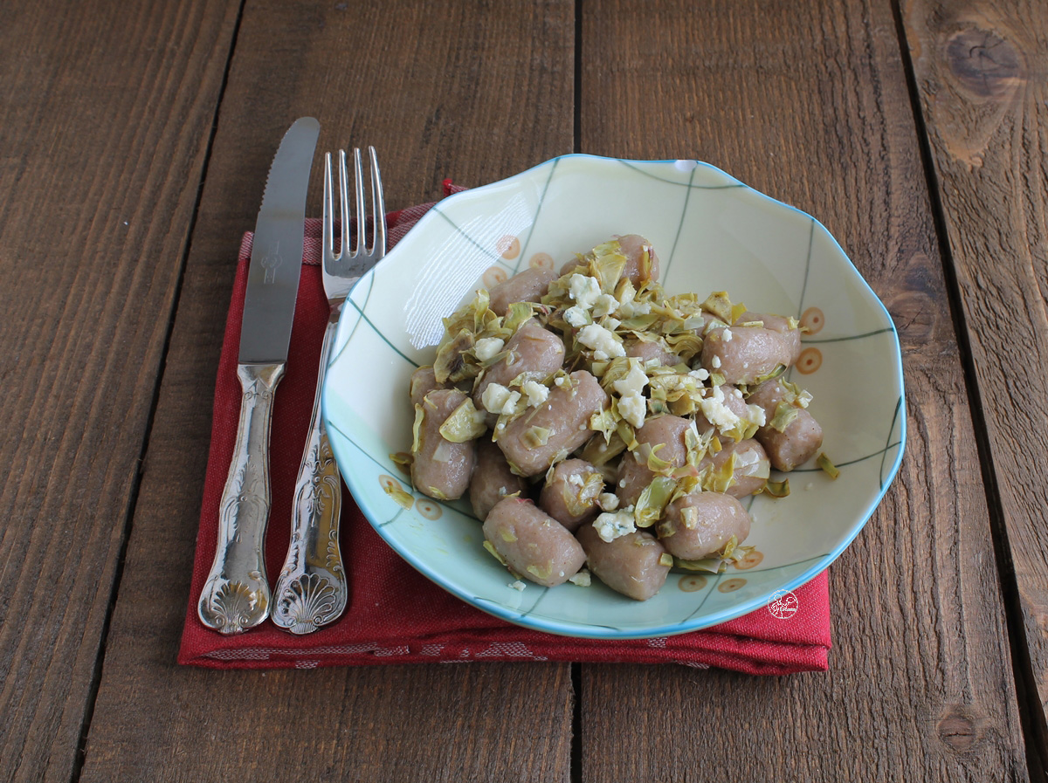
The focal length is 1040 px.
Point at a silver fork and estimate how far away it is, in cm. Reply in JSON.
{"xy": [318, 469], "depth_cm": 39.8}
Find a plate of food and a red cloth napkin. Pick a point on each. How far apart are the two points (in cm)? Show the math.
Plate of food: at (617, 398), depth ~ 36.5 cm
Red cloth napkin: at (393, 583), depth ~ 38.2 cm
Difference in the image plane ~ 10.6 cm
Depth difference = 38.2 - 36.5 = 1.7 cm
Straight-line distance = sqrt(difference in the image plane**2 + depth difference**2) = sqrt(10.6**2 + 1.7**2) = 10.7 cm
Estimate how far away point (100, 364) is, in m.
0.458
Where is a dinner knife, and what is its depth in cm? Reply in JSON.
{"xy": [260, 381], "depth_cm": 42.1}
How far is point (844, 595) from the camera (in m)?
0.397
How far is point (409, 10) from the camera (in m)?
0.580
